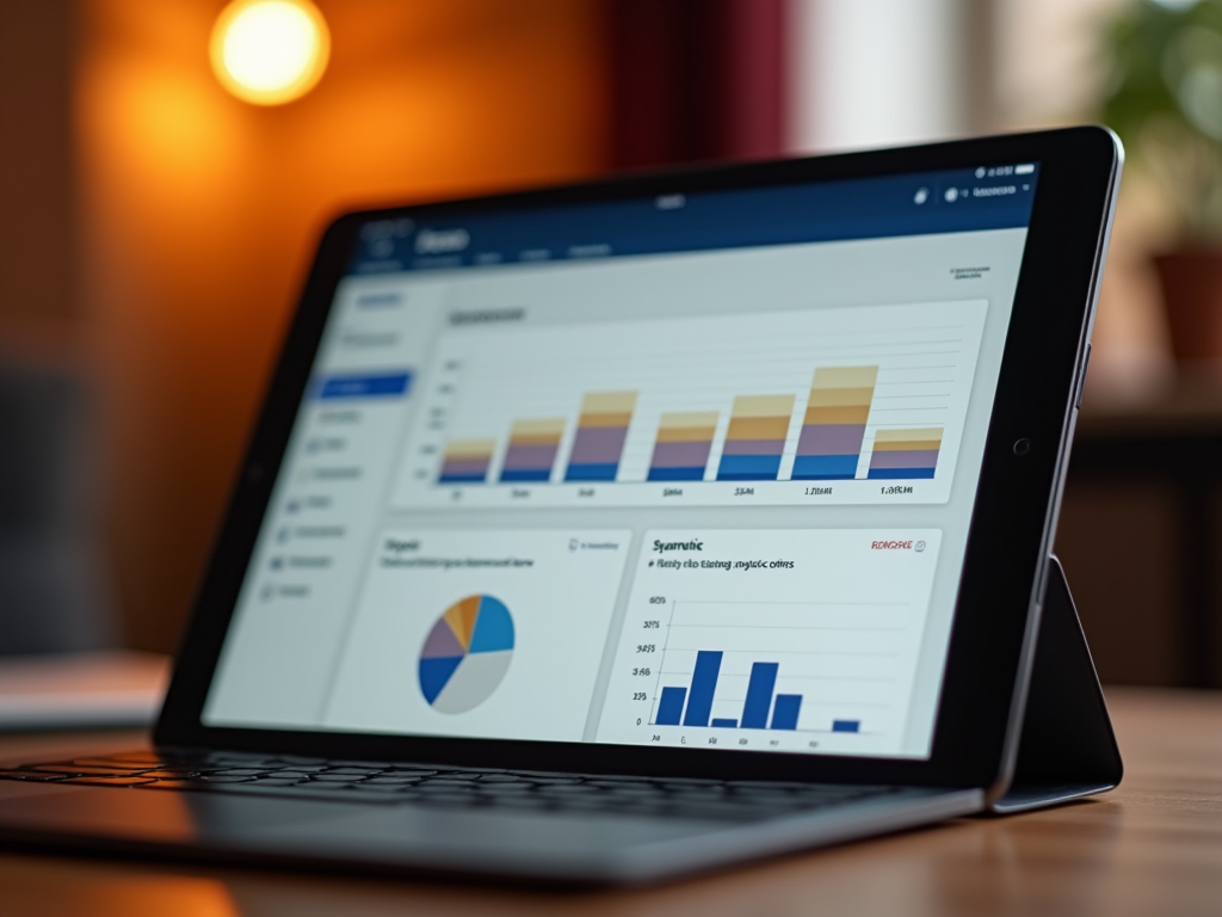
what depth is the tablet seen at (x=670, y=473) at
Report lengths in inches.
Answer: approx. 25.6 in
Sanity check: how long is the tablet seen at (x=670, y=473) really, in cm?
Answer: approx. 24.3 cm
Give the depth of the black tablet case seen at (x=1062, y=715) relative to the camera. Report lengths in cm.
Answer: approx. 63.5 cm
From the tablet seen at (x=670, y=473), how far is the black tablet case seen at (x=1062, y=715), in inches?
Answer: approx. 4.6 in
